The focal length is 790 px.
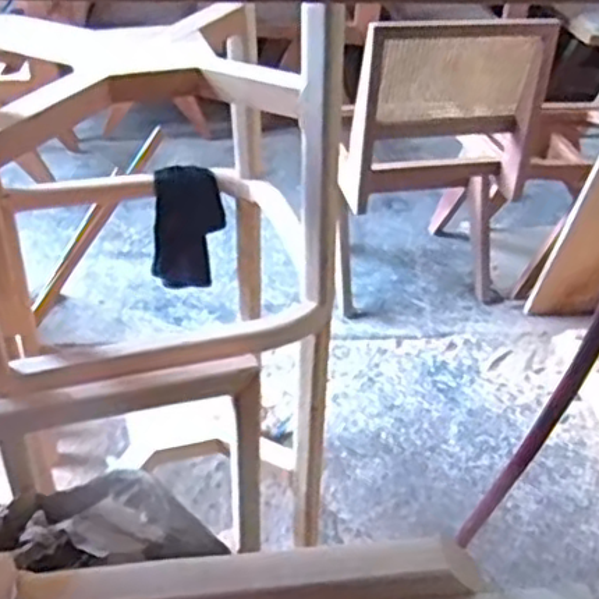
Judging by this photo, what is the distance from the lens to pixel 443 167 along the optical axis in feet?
6.826

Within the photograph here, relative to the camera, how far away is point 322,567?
1.984 ft

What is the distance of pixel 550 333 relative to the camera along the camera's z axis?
2152mm

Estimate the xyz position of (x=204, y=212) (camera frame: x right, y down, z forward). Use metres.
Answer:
(-0.183, -0.166, 1.525)

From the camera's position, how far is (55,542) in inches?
40.72

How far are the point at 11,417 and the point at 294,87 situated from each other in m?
0.555

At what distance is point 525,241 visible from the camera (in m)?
2.506

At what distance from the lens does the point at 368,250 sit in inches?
96.78

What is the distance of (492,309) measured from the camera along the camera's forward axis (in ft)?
7.360

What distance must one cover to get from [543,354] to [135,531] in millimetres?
1362

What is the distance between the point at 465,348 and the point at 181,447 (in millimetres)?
973

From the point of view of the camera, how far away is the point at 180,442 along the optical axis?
56.56 inches

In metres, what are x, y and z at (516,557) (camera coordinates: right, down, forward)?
(0.448, 0.535, 1.602)

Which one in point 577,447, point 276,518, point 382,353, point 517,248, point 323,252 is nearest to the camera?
point 323,252

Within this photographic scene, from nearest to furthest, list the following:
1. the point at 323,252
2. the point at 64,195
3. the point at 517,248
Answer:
the point at 323,252, the point at 64,195, the point at 517,248

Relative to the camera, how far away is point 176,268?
1544mm

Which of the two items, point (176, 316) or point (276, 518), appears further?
point (176, 316)

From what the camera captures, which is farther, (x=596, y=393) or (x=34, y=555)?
(x=596, y=393)

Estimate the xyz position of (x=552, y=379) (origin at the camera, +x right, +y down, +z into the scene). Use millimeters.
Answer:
(658, 210, 2040)

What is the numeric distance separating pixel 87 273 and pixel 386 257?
90.9 cm

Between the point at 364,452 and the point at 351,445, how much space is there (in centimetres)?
3.4

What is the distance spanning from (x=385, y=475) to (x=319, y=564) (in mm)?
1195

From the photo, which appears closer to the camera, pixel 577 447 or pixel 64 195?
pixel 64 195
